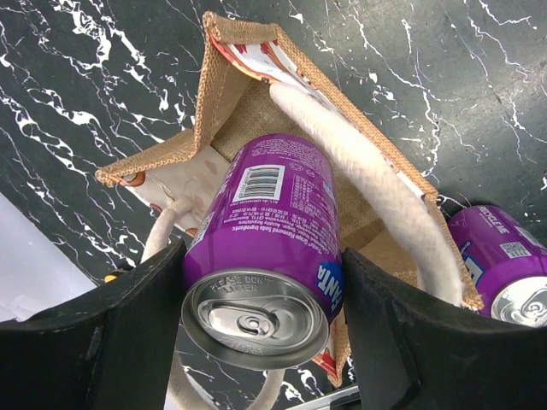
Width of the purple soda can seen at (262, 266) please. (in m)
Approximately 0.057 m.
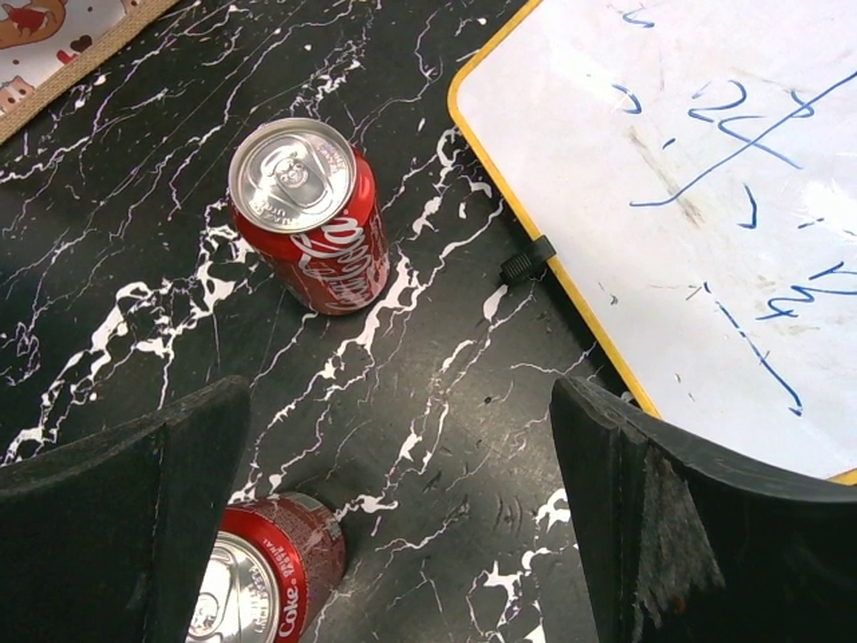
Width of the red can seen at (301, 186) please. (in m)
Approximately 0.059 m.
